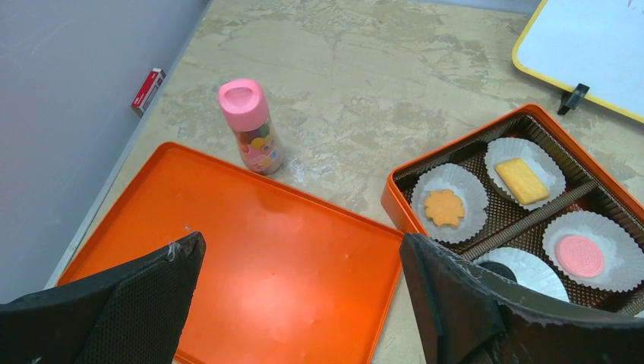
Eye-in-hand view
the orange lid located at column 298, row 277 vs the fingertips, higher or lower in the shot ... Lower.
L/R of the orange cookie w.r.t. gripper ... Right.
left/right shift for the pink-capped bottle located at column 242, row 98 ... Left: 67 mm.
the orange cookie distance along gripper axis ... 141 mm.
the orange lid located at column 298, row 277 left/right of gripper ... Left.
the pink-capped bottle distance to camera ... 291 mm.
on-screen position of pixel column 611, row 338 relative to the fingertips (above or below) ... Below.
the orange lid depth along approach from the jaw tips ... 78 mm.
